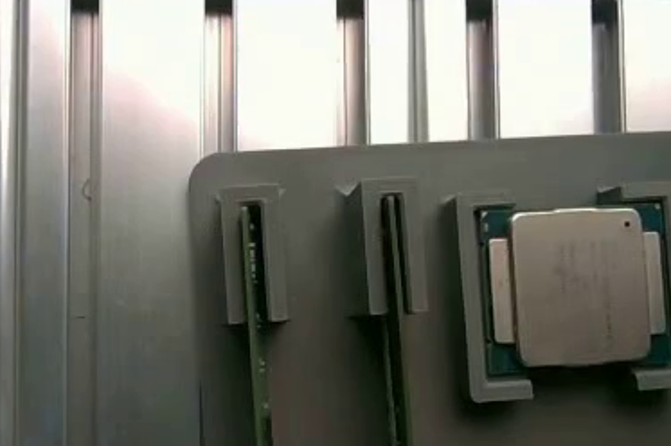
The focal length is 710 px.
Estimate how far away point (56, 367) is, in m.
0.207
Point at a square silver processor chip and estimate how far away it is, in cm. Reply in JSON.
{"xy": [578, 258], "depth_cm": 19.2}
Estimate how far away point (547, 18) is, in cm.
21.9
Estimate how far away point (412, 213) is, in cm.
18.2
